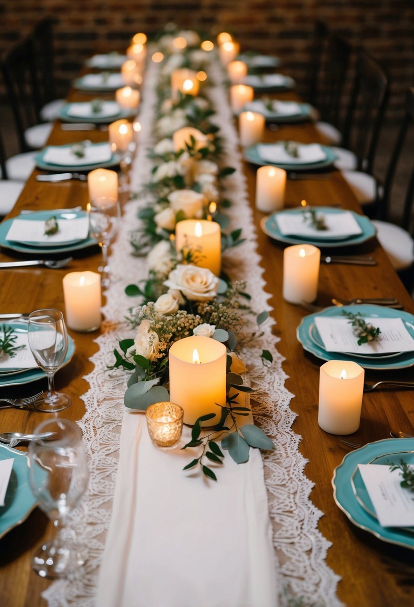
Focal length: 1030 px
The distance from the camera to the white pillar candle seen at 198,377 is 1.57 m.
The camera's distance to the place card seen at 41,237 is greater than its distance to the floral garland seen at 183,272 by 0.37 m.
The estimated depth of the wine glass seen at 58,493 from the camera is 1.38 m.
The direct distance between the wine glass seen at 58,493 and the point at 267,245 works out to 1.02 m.
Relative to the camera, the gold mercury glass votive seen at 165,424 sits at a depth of 1.57 m.
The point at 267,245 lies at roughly 2.27 m from the camera.
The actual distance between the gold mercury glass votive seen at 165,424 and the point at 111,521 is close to 0.18 m.
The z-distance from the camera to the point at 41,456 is 1.41 m.
